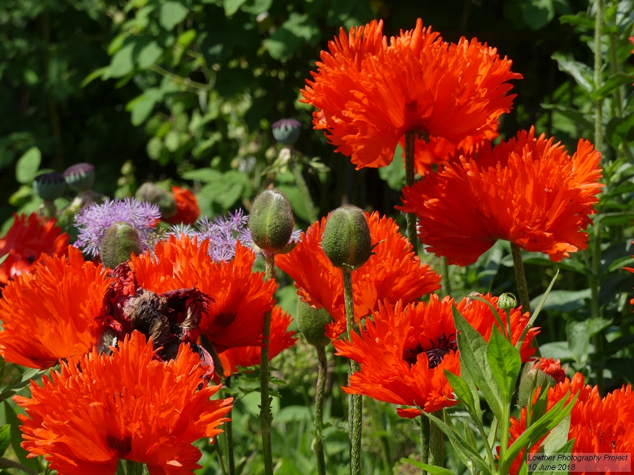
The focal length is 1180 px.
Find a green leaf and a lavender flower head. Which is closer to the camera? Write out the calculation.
Green leaf: at (477, 362), depth ~ 56.9 cm
Lavender flower head: at (111, 216), depth ~ 76.6 cm
Depths: 56.9 < 76.6
Closer to the camera: green leaf
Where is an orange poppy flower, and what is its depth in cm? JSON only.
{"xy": [406, 90], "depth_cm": 66.3}
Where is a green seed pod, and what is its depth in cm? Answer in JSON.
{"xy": [271, 221], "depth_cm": 65.9}
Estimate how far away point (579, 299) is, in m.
0.963
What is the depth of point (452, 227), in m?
0.681
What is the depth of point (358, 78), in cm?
66.8
